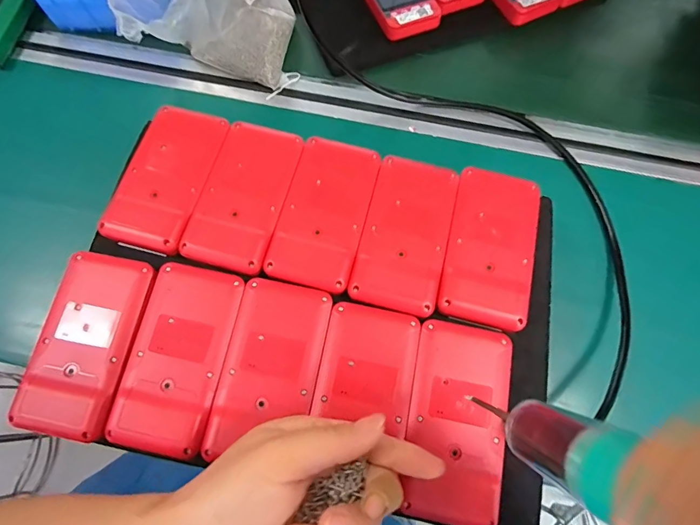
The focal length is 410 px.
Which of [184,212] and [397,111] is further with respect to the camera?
[397,111]

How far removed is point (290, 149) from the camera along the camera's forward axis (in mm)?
326

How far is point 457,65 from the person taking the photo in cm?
47.5

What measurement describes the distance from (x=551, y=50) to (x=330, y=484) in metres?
0.52

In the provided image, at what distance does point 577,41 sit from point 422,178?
335 mm

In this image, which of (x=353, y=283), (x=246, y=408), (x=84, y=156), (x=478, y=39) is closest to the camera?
(x=246, y=408)

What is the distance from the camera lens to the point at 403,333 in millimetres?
282

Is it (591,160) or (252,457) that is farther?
(591,160)

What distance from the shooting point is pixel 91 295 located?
0.927 feet

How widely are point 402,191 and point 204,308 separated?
0.17 m

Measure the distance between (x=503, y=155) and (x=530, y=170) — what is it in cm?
3.0

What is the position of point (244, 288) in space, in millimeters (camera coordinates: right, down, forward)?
(-74, 18, 286)

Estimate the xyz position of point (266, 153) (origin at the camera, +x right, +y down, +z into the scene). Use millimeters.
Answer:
(-66, -86, 325)

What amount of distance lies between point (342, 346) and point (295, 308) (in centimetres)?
4.1

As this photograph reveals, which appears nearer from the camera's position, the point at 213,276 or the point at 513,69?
the point at 213,276

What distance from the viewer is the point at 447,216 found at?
1.025 feet

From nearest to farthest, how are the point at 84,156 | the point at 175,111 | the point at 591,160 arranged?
the point at 175,111
the point at 591,160
the point at 84,156

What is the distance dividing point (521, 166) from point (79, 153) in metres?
0.67

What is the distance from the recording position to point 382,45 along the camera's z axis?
1.495ft

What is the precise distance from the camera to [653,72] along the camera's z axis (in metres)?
0.50

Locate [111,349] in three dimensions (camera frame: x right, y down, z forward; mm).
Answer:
(-159, 58, 270)

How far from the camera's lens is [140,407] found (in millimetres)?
259

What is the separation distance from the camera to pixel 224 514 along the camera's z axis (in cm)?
17.9
